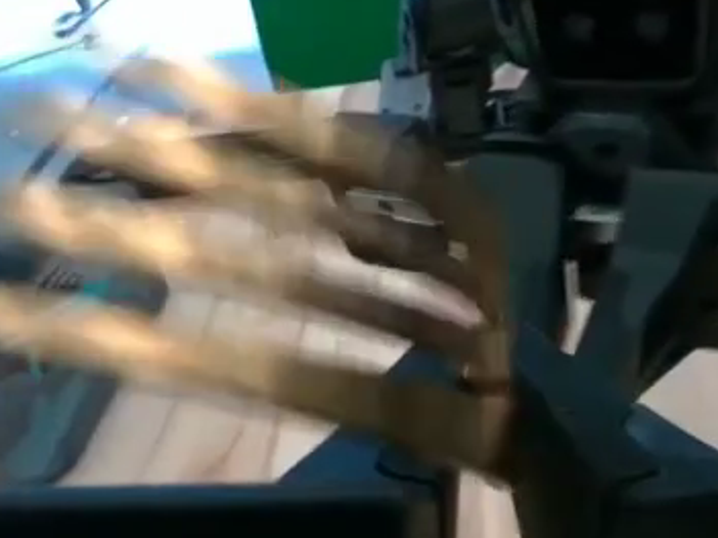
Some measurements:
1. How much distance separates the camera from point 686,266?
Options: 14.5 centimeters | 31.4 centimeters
14.5 centimeters
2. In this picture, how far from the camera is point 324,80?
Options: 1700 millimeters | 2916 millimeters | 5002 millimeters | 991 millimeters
1700 millimeters
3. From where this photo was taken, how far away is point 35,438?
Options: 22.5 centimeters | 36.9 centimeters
36.9 centimeters
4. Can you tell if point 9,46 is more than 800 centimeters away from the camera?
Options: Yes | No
No
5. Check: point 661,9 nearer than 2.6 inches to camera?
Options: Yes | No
No
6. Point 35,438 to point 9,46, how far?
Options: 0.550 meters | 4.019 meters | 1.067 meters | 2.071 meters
4.019 meters
